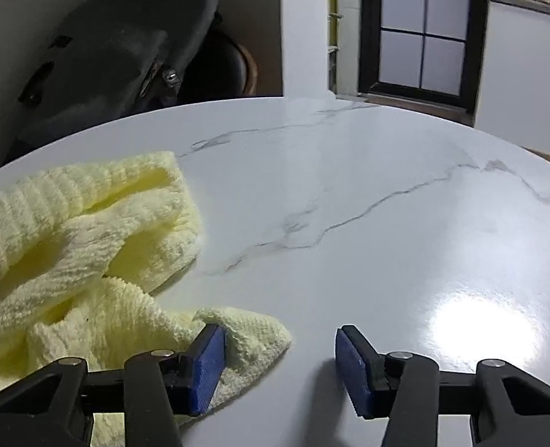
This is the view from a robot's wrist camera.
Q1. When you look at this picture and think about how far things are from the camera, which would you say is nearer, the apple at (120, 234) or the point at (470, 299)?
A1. No apple in view, so I can't say.

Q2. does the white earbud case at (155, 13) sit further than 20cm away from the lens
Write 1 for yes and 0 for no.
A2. I don't see a white earbud case.

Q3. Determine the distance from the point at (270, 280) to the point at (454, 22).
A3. 237.4cm

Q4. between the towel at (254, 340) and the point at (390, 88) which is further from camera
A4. the point at (390, 88)

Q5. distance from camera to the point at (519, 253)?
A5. 21.5cm

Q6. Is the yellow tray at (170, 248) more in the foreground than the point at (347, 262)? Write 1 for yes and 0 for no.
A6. I can't answer that: there isn't a yellow tray in the photo.

